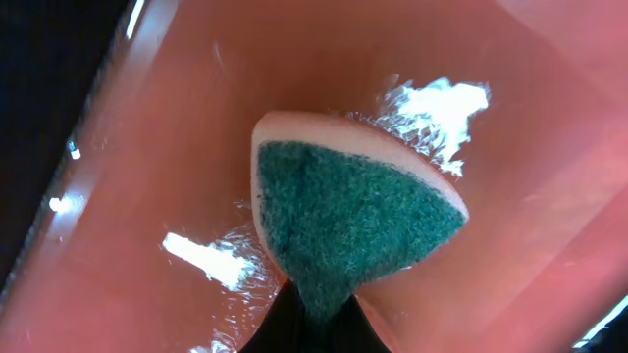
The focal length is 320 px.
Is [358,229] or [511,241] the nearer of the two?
[358,229]

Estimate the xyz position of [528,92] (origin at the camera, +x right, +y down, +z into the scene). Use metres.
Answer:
(0.060, -0.024, 0.088)

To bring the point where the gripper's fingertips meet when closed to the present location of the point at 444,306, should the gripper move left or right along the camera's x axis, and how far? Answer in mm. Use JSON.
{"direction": "right", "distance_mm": 45}

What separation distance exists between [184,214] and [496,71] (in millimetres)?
100

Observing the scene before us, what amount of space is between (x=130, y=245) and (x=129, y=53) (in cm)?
5.9

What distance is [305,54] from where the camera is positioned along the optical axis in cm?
8.6

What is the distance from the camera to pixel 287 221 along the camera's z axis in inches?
2.69

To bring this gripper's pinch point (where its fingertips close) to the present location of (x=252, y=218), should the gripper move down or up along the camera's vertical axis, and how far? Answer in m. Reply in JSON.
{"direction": "up", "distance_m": 0.021}

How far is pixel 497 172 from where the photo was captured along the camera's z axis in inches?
3.73

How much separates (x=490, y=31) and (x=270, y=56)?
0.059 metres

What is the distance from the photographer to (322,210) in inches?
2.68

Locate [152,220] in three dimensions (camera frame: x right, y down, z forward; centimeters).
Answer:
(-5.1, 1.3, 9.9)

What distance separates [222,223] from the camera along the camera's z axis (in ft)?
0.328

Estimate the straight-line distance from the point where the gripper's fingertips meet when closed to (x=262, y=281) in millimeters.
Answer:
19

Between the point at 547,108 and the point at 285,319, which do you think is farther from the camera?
the point at 547,108

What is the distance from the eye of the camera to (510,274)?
0.341 feet

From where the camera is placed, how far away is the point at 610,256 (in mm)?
102

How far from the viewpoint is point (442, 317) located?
0.109m

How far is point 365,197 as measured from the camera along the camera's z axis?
0.069m

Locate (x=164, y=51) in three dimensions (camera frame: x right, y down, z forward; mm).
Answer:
(-41, -34, 86)

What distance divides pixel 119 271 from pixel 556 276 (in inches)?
5.68

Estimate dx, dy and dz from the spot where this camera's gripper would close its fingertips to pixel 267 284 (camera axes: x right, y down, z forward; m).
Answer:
(-0.015, 0.002, 0.010)

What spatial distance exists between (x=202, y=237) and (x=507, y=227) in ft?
0.317

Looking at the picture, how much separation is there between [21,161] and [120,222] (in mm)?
30
